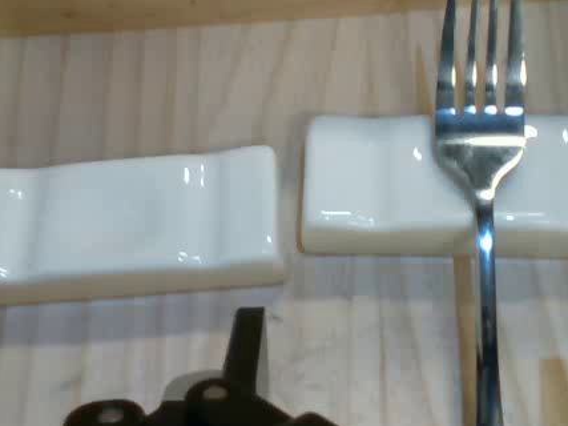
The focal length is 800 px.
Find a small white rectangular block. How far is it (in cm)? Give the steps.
Location: (168, 222)
Endpoints: (108, 162), (119, 296)
Apparent size = sqrt((119 - 108)^2 + (296 - 162)^2) = 134 px
True size: about 4.4 cm
Distance = focal length * true size / apparent size = 800 * 4.4 / 134 = 26.3 cm
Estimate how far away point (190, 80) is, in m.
0.294
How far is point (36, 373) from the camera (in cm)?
26.0
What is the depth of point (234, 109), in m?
0.287
